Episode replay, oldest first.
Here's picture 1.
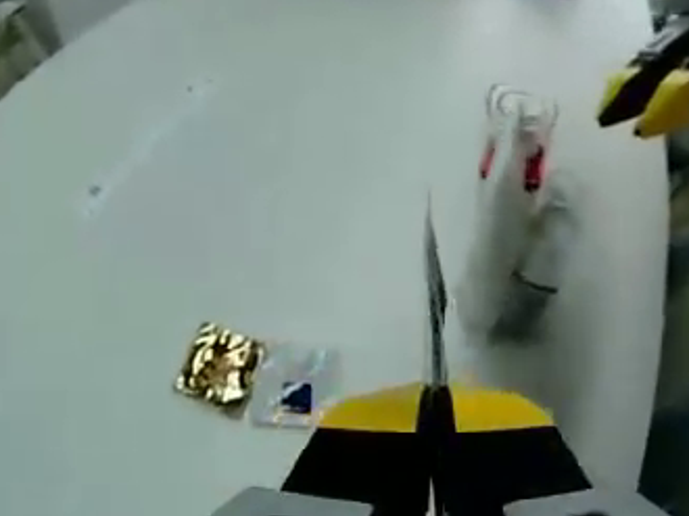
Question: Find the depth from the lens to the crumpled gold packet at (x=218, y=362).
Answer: 331mm

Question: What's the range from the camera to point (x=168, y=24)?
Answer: 751mm

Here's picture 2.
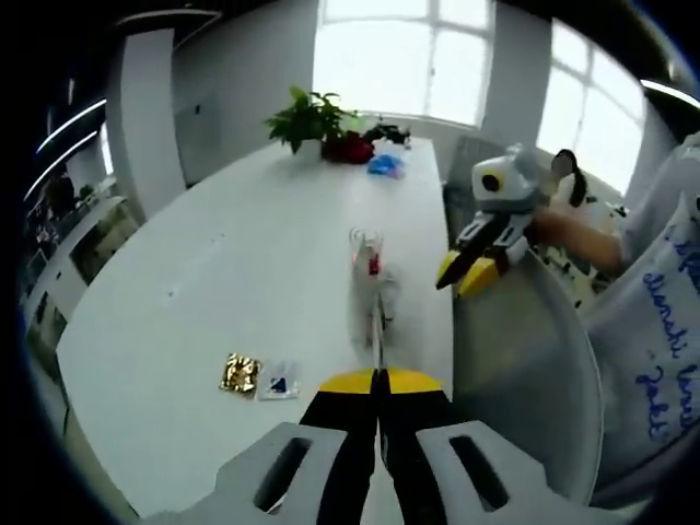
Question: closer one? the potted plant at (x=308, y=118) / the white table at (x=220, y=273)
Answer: the white table

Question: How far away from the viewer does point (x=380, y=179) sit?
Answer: 841mm

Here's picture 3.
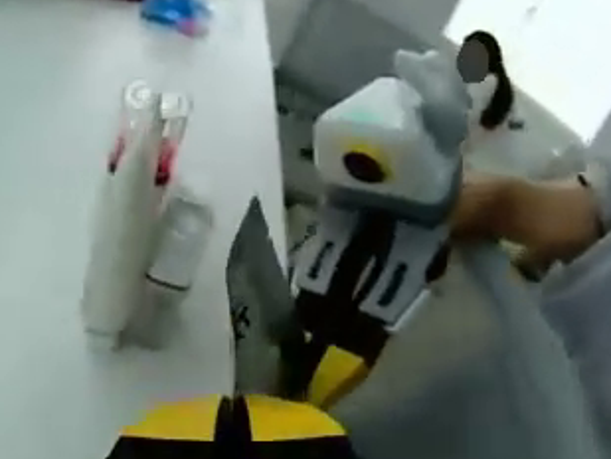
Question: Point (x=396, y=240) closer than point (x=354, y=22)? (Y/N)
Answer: Y

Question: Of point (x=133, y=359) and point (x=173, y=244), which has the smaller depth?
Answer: point (x=173, y=244)

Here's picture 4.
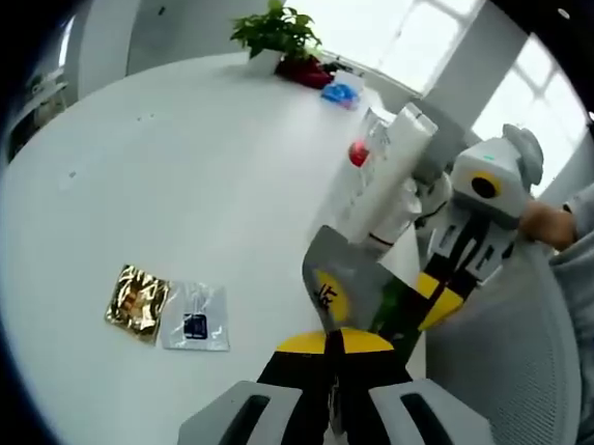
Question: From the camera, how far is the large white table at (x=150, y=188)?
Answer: 251mm

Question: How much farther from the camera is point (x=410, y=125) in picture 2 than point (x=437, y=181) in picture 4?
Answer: 718mm

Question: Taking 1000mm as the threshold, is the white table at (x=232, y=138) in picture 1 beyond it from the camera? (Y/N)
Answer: N

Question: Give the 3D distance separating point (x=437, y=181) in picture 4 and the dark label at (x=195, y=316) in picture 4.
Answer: 1456mm

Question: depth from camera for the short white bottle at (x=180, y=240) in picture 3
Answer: 213mm

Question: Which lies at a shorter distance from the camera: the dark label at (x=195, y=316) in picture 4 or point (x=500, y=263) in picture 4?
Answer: point (x=500, y=263) in picture 4

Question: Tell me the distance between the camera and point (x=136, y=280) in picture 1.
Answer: 387mm

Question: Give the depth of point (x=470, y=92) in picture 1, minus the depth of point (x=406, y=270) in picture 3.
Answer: 265mm

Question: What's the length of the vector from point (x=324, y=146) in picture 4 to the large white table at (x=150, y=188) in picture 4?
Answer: 343mm

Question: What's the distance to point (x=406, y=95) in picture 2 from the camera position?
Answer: 1734mm

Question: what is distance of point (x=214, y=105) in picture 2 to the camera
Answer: 1708mm

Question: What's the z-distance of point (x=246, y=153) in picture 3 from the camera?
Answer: 529mm

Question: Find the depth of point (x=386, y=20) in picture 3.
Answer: 1334mm

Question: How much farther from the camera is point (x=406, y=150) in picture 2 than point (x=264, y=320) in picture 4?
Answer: 1069mm

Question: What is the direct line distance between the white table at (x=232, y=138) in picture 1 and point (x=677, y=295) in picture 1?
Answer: 486mm

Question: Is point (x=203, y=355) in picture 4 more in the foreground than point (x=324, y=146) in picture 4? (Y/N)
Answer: Y

